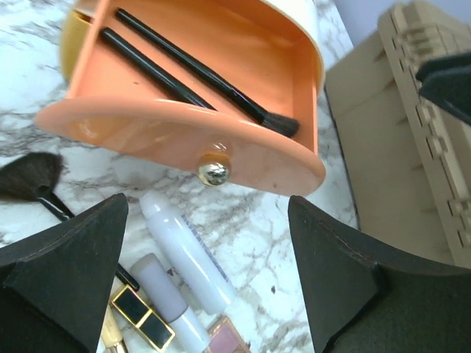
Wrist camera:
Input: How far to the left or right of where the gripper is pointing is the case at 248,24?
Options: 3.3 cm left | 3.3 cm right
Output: 3.3 cm right
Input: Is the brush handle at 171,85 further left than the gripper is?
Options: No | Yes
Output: Yes
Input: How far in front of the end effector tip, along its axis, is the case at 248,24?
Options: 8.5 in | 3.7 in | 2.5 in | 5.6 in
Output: 8.5 in
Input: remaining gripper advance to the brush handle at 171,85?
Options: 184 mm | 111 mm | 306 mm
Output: 111 mm
